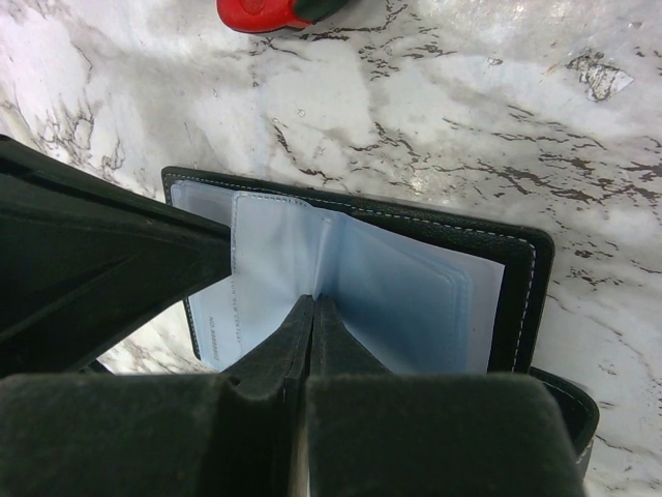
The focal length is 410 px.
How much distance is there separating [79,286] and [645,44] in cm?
15.0

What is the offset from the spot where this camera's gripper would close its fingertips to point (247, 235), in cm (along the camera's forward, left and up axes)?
(0.2, 2.6, 2.5)

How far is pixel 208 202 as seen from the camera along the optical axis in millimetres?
161

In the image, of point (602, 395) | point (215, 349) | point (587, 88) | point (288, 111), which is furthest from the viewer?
point (215, 349)

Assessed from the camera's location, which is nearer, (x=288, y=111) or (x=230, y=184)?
(x=288, y=111)

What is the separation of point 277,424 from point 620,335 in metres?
0.091

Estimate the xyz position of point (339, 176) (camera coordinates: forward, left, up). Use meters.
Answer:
(0.130, -0.002, 0.024)

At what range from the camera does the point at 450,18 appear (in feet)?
0.310

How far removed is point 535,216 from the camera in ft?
0.326

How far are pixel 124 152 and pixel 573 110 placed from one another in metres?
0.195

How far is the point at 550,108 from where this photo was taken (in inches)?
3.51

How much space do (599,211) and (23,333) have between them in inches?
6.09

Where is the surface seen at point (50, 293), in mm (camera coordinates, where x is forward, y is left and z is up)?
(116, 82, -12)

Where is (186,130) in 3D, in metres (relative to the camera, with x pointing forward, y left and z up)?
(0.167, 0.061, 0.049)

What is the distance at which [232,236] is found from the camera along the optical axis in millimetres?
154

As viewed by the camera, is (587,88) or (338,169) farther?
(338,169)

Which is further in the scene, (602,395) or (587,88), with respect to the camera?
(602,395)

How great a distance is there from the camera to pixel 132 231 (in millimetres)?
122

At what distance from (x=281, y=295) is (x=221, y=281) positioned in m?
0.032

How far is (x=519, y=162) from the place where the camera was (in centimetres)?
9.7

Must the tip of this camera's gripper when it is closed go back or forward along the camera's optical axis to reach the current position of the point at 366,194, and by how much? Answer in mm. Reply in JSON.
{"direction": "back", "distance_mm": 23}

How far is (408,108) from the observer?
0.108 m

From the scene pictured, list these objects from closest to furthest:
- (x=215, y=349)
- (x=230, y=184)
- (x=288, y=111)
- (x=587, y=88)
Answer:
(x=587, y=88) < (x=288, y=111) < (x=230, y=184) < (x=215, y=349)

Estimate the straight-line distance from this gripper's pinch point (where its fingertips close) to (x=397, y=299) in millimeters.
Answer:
40

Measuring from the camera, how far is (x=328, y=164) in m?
0.131

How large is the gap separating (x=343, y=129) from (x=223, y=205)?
0.194 ft

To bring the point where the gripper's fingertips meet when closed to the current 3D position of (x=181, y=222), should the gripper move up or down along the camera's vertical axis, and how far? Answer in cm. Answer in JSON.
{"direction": "up", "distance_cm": 2.9}
